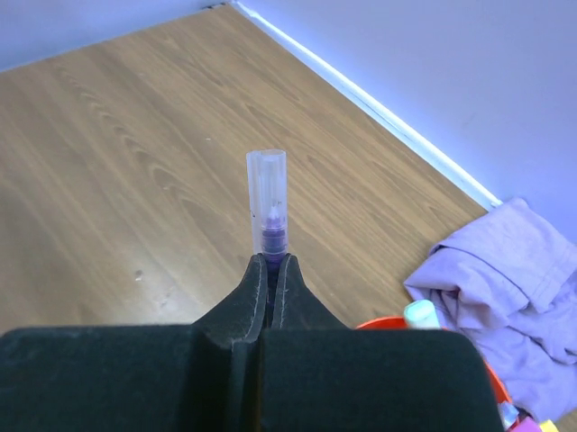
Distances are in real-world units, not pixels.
The estimated distance from the spot at (325, 259) to the spot at (48, 108) is 0.401 m.
As the crow flies, the spot at (113, 278) to the spot at (339, 277) is 0.235 m.
The range from the camera to the spot at (339, 277) is 0.394 m.
In the real scene, the spot at (75, 191) and the spot at (489, 72) are separated by 0.513 m, point to point.
As for the spot at (113, 278) and the spot at (48, 108), the farther away is the spot at (48, 108).
The spot at (489, 72) sits 0.434 m from the camera.
